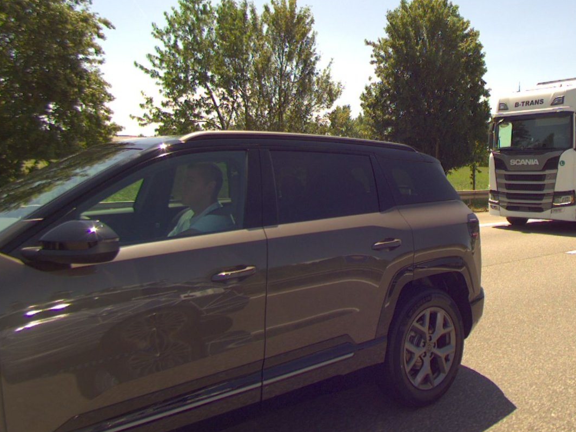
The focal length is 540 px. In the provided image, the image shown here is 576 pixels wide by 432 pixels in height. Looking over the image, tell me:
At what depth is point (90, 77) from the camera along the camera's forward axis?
621 inches

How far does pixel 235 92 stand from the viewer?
21.8 meters

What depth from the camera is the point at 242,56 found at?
64.9ft

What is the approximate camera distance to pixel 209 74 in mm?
19662

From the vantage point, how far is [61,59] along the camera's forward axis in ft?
51.2

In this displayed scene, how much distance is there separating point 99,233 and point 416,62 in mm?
25095

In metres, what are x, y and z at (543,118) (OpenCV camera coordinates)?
(6.63, -2.43, 13.17)

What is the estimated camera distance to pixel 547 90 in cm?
1279

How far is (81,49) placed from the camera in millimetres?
18333

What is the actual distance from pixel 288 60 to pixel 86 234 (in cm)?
1984

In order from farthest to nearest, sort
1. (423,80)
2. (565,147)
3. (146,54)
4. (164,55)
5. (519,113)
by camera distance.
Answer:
(423,80), (146,54), (164,55), (519,113), (565,147)

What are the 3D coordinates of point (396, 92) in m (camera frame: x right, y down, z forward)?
(5.50, -6.01, 26.39)

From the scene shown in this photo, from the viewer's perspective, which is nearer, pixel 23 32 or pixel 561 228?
pixel 561 228

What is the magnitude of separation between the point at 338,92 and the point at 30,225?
751 inches

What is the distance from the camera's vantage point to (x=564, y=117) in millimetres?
12687

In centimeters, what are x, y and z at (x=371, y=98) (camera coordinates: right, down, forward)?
(411, -554, 2573)

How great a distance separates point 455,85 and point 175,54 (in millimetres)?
13010

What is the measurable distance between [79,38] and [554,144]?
45.5ft

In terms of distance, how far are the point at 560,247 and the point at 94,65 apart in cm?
1516

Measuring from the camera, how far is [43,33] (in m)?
14.7

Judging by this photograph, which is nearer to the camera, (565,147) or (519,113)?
(565,147)

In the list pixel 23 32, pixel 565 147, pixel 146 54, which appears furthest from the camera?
pixel 146 54

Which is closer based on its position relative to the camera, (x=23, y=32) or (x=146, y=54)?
(x=23, y=32)
